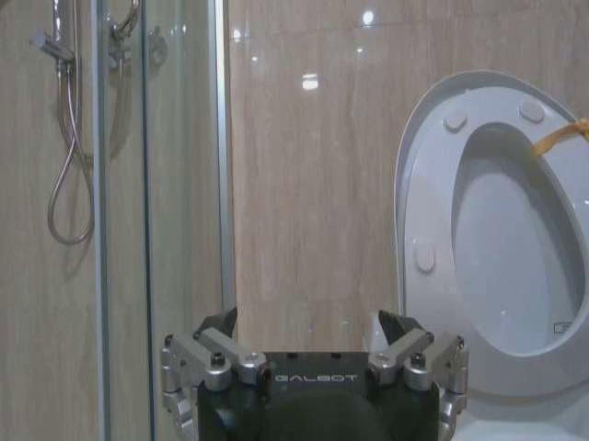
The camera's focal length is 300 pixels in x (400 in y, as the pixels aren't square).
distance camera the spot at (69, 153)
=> It's 91.1 centimeters away.
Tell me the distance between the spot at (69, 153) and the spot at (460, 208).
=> Around 108.6 centimeters.
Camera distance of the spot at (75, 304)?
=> Somewhere near 90.9 centimeters.
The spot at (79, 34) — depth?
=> 92.3 centimeters from the camera.
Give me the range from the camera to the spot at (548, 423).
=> The depth is 50.8 centimeters.
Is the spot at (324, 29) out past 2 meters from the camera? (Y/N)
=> N
